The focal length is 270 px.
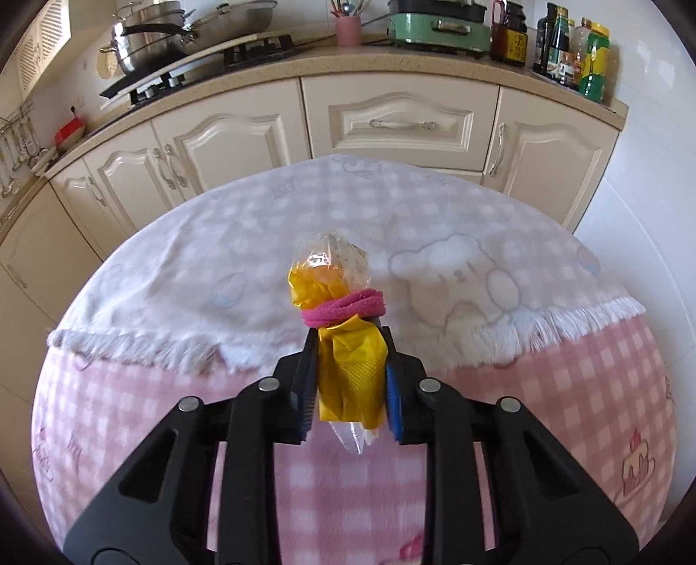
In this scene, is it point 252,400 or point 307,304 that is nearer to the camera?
point 252,400

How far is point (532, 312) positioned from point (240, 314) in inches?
6.81

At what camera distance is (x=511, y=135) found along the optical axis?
1.530 feet

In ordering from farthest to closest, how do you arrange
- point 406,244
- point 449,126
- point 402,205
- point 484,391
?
1. point 449,126
2. point 402,205
3. point 406,244
4. point 484,391

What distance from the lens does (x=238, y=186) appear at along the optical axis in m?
0.24

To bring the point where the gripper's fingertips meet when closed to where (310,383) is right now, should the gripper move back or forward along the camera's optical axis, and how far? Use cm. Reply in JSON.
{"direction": "back", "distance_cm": 4.4}

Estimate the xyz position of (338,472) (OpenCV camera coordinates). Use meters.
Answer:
(-0.005, 0.089, 0.092)

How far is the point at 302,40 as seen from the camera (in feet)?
2.22

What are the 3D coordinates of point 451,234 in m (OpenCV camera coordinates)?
(0.070, -0.023, 0.176)

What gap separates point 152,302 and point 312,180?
0.551 feet

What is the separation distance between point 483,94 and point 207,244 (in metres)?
0.55

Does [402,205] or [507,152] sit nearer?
[402,205]

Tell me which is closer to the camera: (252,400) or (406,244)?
(252,400)

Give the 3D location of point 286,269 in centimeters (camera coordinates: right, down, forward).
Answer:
(-3.9, 0.0, 16.6)

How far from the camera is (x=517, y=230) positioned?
0.17 metres

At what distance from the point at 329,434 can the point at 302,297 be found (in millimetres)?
64

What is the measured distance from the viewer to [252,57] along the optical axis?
577 millimetres

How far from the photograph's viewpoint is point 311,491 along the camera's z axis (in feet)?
0.28

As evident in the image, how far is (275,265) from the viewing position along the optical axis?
0.17 meters

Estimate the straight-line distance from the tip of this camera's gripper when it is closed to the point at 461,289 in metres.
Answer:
0.07

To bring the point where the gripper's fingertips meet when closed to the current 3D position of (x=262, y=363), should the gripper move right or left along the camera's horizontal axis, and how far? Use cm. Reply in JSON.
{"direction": "left", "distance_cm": 4.5}

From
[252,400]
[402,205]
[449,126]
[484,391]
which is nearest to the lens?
[252,400]

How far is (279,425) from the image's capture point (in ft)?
0.21

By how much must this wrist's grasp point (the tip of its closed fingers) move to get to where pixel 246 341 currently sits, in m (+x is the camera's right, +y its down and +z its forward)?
(-0.056, 0.003, 0.005)

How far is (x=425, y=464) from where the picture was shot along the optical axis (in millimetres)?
91

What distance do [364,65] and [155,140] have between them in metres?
0.54

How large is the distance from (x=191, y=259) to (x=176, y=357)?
81 millimetres
